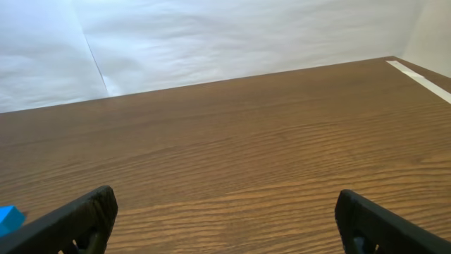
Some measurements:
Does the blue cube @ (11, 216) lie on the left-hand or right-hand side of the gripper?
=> left
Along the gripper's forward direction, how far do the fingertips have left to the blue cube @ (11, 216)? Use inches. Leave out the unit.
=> 3.7
